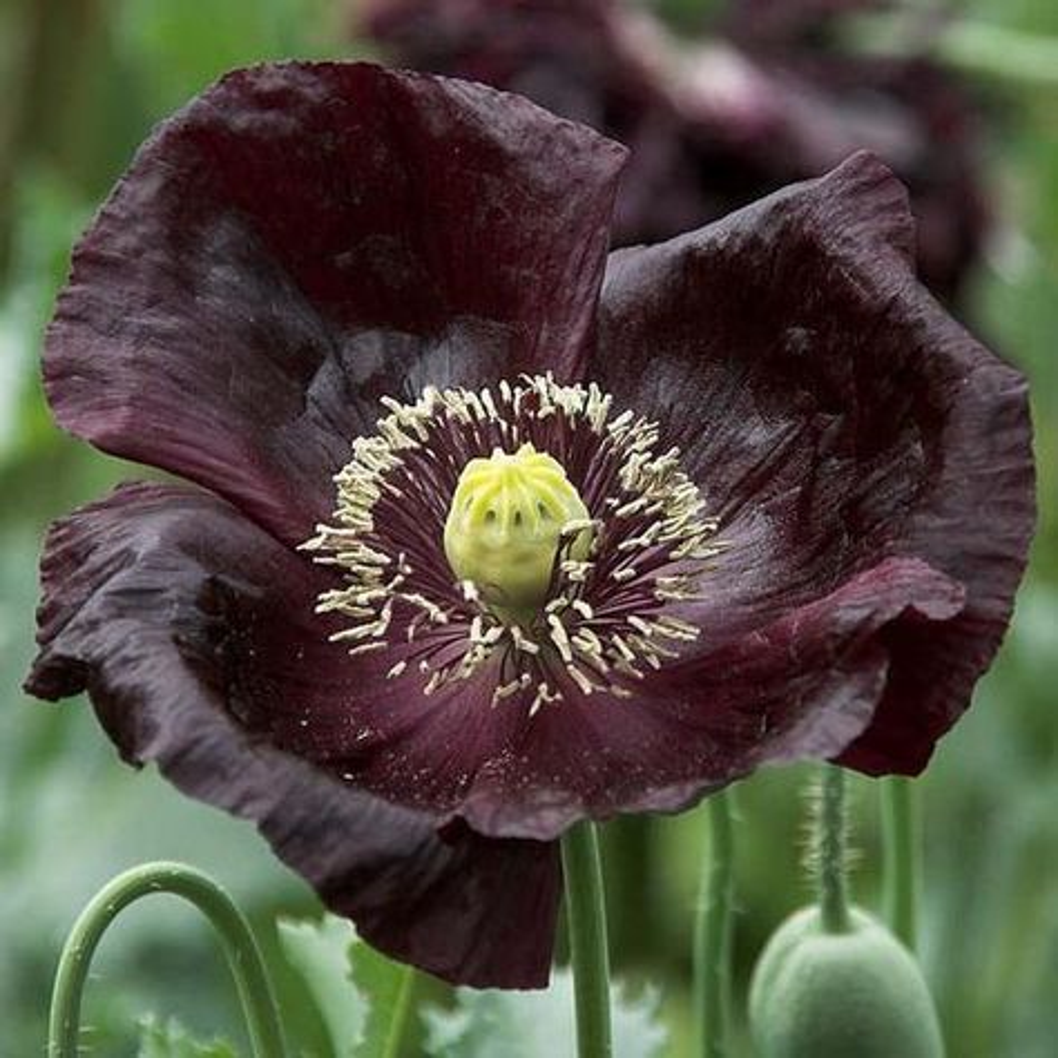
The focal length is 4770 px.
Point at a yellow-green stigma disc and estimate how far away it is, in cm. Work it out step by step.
Pixel: (514, 530)
Edge pixels: (503, 619), (525, 445)
Size in pixels = √((525 - 503)² + (619 - 445)²) = 175 px
Actual size ≈ 1.8 cm
Distance from the camera = focal length × actual size / size in pixels = 4770 × 1.8 / 175 = 49.1 cm
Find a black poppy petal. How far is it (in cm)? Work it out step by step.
Pixel: (833, 431)
Edge pixels: (731, 217), (963, 708)
Size in pixels = √((963 - 731)² + (708 - 217)²) = 543 px
Actual size ≈ 5.5 cm
Distance from the camera = focal length × actual size / size in pixels = 4770 × 5.5 / 543 = 48.3 cm
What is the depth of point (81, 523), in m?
0.47
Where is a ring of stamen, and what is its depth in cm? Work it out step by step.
Pixel: (581, 590)
Edge pixels: (318, 527), (710, 559)
Size in pixels = √((710 - 318)² + (559 - 527)²) = 393 px
Actual size ≈ 4.2 cm
Distance from the camera = focal length × actual size / size in pixels = 4770 × 4.2 / 393 = 51.0 cm
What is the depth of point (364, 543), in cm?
50.2
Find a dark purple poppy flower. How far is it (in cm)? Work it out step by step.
Pixel: (438, 360)
Edge pixels: (63, 422), (1018, 556)
Size in pixels = √((1018 - 63)² + (556 - 422)²) = 964 px
Actual size ≈ 9.9 cm
Distance from the camera = focal length × actual size / size in pixels = 4770 × 9.9 / 964 = 49.0 cm
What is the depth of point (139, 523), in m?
0.47
